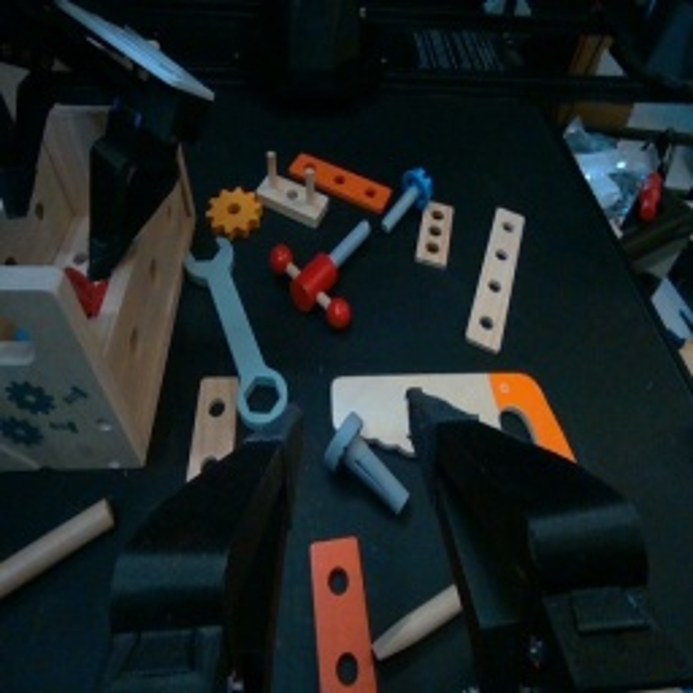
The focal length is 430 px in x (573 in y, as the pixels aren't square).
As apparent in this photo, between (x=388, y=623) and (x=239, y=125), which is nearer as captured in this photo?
(x=388, y=623)

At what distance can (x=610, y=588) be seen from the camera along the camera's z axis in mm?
71

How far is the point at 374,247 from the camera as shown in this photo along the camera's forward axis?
37.6cm

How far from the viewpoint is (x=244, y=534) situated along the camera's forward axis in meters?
0.083

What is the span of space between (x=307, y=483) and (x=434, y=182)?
0.897 feet

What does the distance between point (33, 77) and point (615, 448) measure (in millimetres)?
382

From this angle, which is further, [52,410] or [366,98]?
[366,98]

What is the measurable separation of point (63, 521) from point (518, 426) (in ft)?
0.958

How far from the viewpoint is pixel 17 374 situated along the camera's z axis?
206 millimetres

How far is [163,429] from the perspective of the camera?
27.9 cm

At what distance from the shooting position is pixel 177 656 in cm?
6.8

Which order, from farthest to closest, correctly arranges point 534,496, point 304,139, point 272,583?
1. point 304,139
2. point 272,583
3. point 534,496

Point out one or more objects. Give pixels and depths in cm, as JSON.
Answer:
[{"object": "counter", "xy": [580, 410], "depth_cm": 30.4}]

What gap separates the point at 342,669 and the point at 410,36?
23.19 inches

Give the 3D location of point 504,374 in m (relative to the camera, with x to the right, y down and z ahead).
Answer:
(0.115, 0.014, 0.309)

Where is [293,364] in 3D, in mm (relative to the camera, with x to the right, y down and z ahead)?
(-39, 8, 309)

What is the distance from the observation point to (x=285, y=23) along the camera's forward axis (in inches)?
18.84

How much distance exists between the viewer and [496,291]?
35.8 cm
